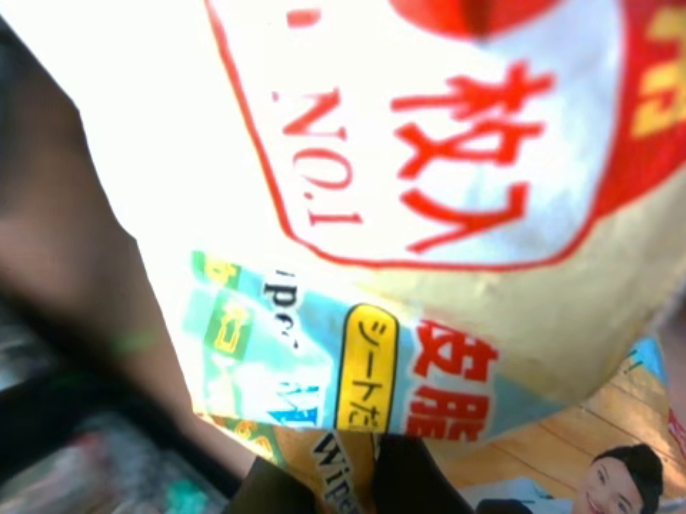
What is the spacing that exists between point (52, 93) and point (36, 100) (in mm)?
18

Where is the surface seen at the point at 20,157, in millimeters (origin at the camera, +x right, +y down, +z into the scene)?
(-269, -83, 375)

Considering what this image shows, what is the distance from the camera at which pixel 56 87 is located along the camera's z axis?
34.0cm

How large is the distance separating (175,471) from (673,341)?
31.9 centimetres

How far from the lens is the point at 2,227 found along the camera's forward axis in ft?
1.39

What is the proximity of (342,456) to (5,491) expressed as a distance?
1.187ft

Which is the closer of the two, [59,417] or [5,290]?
[59,417]

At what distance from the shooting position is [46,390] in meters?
0.35

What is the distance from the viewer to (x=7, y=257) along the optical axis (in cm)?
42.9

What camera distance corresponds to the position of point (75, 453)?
350 millimetres

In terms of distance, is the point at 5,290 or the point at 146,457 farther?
the point at 5,290

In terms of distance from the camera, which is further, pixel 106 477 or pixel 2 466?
pixel 106 477

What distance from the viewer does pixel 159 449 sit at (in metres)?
0.34

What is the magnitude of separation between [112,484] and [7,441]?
8.1 centimetres

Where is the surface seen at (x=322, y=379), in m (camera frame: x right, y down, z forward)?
(-0.003, 0.017, 0.064)

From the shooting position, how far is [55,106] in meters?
0.35

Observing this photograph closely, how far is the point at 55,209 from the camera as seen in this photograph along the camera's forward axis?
0.38 meters

